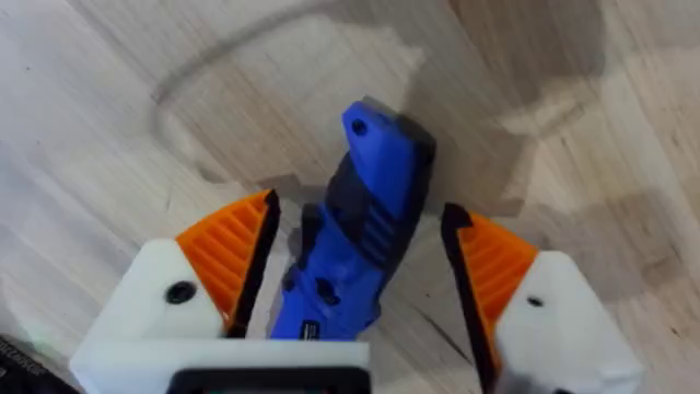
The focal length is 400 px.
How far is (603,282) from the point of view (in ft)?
0.73

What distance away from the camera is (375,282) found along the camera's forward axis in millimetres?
198

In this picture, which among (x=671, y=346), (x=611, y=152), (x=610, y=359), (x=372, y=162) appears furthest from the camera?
(x=671, y=346)

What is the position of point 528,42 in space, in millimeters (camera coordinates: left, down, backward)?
(-75, -65, -173)

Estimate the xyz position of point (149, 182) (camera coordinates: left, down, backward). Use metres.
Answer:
(0.116, -0.005, -0.225)

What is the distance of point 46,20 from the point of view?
0.19 metres

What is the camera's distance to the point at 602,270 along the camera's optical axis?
0.22 m

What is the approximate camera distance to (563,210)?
0.21 meters

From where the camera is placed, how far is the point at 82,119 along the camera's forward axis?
21.2 centimetres

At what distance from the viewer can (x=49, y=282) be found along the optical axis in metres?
0.27

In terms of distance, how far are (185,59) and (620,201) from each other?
226mm

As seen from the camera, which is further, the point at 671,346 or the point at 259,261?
the point at 671,346

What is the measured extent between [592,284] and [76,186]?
0.30 metres

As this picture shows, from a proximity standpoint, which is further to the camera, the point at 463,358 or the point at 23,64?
the point at 463,358

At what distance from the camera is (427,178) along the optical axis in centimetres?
17.9

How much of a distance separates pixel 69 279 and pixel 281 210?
16.2cm

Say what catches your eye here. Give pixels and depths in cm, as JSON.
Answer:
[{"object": "screwdriver", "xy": [376, 153], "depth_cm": 16.7}]
